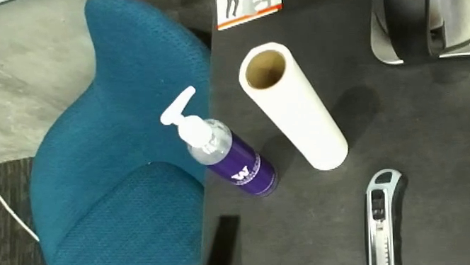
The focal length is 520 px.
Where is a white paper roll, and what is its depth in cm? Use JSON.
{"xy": [275, 85], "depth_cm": 46.1}
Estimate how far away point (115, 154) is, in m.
1.333
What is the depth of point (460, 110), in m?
0.600
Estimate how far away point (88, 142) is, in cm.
130.0
